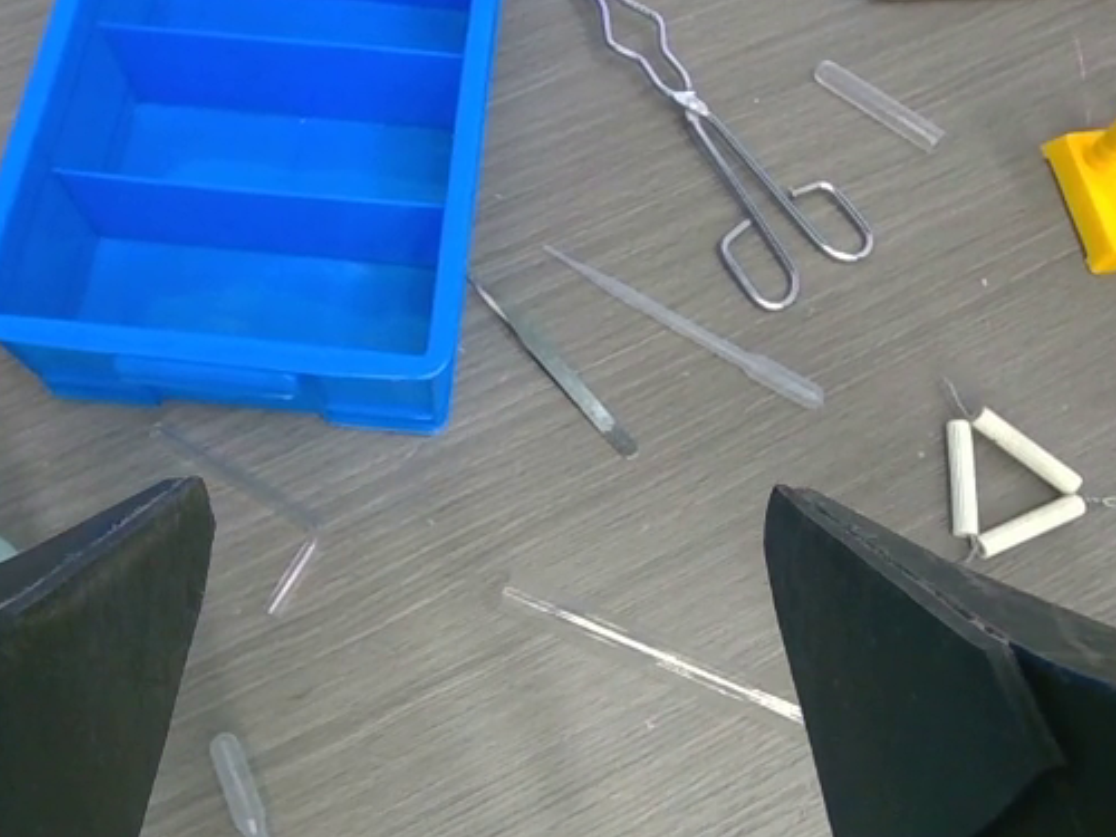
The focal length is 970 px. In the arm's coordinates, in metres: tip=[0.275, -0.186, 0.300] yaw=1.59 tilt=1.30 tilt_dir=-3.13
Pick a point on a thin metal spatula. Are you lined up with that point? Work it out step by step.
Thin metal spatula: at (554, 371)
Going straight down, the gripper lands at: (476, 709)
Error right in the picture ≈ 0.036 m
Error up in the picture ≈ 0.154 m
Picture right, in the arm's axes = (cos(yaw), sin(yaw)) = (cos(1.59), sin(1.59)) = (-0.019, 1.000)
Picture up, in the arm's axes = (-sin(yaw), cos(yaw)) = (-1.000, -0.019)
Move = error right × picture right + error up × picture up = 0.036 × (-0.019, 1.000) + 0.154 × (-1.000, -0.019) = (-0.155, 0.033) m
Target = tip + move = (0.275, -0.186) + (-0.155, 0.033) = (0.120, -0.153) m
Length of the move = √((-0.155)² + 0.033²) = 0.158 m
Lined up (within 0.02 m)? 0.158 ≥ 0.02, so no
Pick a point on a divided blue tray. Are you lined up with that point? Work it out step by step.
Divided blue tray: at (271, 119)
Going straight down, the gripper lands at: (476, 709)
Error right in the picture ≈ -0.110 m
Error up in the picture ≈ 0.294 m
Picture right, in the arm's axes = (cos(yaw), sin(yaw)) = (cos(1.59), sin(1.59)) = (-0.019, 1.000)
Picture up, in the arm's axes = (-sin(yaw), cos(yaw)) = (-1.000, -0.019)
Move = error right × picture right + error up × picture up = -0.110 × (-0.019, 1.000) + 0.294 × (-1.000, -0.019) = (-0.292, -0.116) m
Target = tip + move = (0.275, -0.186) + (-0.292, -0.116) = (-0.017, -0.302) m
Length of the move = √((-0.292)² + (-0.116)²) = 0.314 m
Lined up (within 0.02 m)? 0.314 ≥ 0.02, so no
